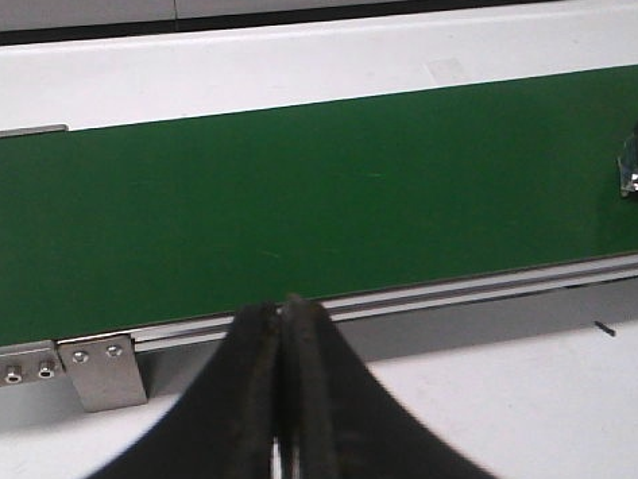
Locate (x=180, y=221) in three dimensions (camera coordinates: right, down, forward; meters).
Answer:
(-0.076, -0.010, 0.360)

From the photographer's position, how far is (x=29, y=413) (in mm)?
361

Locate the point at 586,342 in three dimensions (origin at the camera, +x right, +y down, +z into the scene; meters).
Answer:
(0.157, 0.060, 0.409)

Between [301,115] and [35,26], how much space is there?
0.303 m

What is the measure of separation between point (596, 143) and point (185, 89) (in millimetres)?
315

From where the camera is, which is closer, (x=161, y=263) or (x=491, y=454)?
(x=161, y=263)

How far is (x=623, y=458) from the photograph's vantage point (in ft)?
1.201

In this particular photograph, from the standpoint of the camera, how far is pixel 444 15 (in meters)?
0.628

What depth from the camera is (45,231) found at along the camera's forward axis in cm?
35.1

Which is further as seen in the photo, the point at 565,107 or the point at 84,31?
the point at 84,31

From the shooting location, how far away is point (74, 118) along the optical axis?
1.685 ft

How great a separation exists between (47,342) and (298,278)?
124 mm

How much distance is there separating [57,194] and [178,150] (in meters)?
0.075

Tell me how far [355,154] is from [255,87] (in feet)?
0.602

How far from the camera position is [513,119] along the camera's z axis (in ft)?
1.403

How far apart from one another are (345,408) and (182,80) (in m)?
0.507

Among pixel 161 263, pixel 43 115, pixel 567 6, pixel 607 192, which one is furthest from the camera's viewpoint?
pixel 567 6

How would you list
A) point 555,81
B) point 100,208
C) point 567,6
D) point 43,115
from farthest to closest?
point 567,6 > point 43,115 > point 555,81 > point 100,208

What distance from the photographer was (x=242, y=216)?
0.364 m

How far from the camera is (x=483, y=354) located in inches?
15.77

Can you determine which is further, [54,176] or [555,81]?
[555,81]

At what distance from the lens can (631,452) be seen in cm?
36.9

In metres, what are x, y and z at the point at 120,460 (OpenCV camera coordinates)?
(-0.021, 0.023, 0.070)
